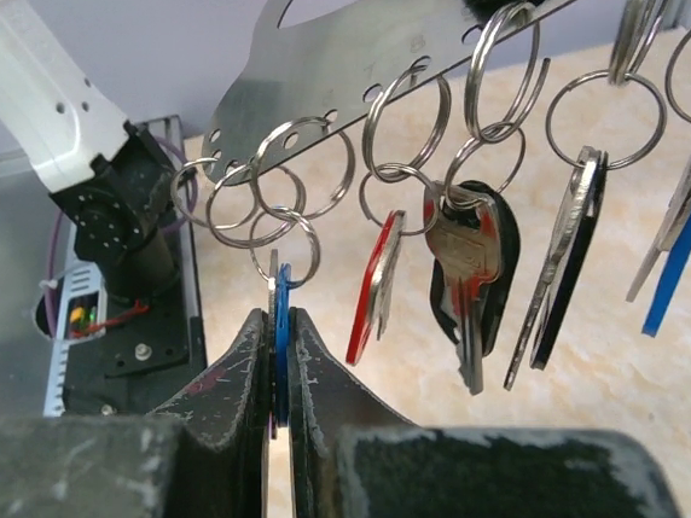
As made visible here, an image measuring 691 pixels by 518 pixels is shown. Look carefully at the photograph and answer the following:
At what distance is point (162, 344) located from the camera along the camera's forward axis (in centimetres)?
42.4

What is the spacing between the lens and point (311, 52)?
0.389 feet

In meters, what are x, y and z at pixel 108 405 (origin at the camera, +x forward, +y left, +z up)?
(0.388, 0.184, -0.113)

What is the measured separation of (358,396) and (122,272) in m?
0.39

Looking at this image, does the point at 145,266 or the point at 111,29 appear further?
the point at 111,29

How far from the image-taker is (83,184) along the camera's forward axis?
0.35 m

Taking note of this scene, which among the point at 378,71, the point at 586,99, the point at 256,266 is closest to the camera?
the point at 378,71

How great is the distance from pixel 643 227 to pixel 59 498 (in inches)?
21.56

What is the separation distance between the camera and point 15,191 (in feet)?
1.95

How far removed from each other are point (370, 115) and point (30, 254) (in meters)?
0.54

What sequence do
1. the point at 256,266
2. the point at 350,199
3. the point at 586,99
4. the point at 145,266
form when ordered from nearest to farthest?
1. the point at 145,266
2. the point at 256,266
3. the point at 350,199
4. the point at 586,99

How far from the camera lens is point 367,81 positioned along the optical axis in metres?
0.10

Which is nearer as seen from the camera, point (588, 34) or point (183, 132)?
point (183, 132)

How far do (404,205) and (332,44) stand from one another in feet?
1.40

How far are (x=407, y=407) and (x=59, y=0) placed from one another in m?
0.57

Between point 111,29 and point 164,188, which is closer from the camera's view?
point 164,188

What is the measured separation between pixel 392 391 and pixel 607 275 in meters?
0.21

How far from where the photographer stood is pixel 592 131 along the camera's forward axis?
60.6 cm

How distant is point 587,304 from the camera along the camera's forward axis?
439 mm

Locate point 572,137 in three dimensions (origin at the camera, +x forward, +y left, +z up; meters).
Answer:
(0.601, -0.250, 0.136)

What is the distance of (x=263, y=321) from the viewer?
5.09 inches

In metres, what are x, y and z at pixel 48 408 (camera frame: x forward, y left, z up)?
(0.389, 0.233, -0.118)

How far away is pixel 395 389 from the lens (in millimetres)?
395
